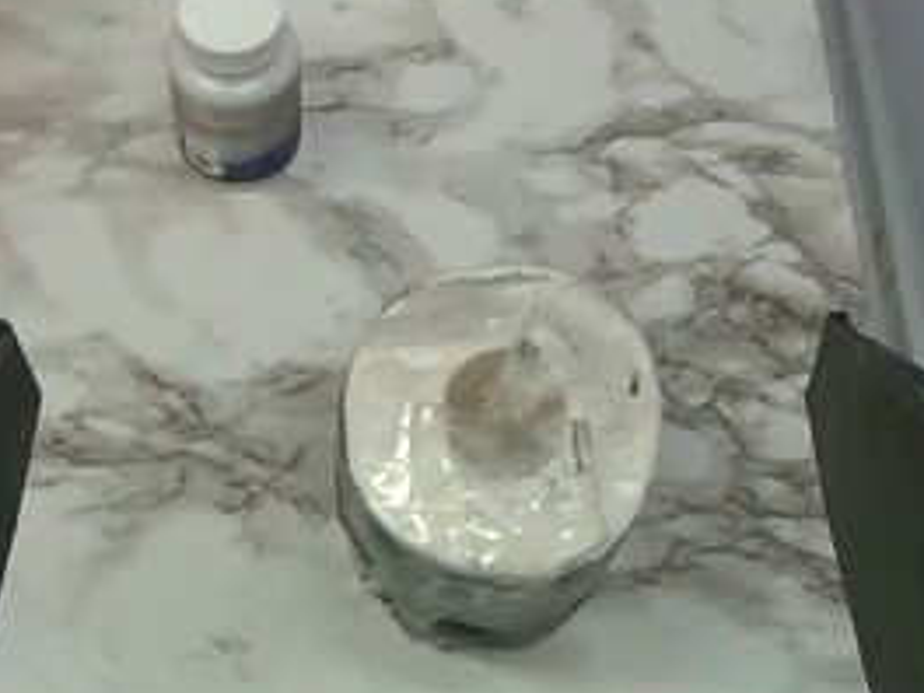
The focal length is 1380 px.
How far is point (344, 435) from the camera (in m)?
0.409
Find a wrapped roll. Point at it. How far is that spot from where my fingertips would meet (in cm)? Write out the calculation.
Where the fingertips would meet: at (418, 368), depth ≈ 14.9 cm
Wrapped roll: at (414, 369), depth ≈ 41.8 cm
Ahead = object depth − fingertip depth = 41.8 − 14.9 = 26.9 cm
Right of the fingertips ≈ -1.2 cm
Down from the fingertips ≈ 3.6 cm
Total distance = √(ahead² + right² + down²) = √(26.9² + (-1.2)² + 3.6²) = 27.2 cm
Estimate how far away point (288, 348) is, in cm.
53.0
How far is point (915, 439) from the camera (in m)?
0.115
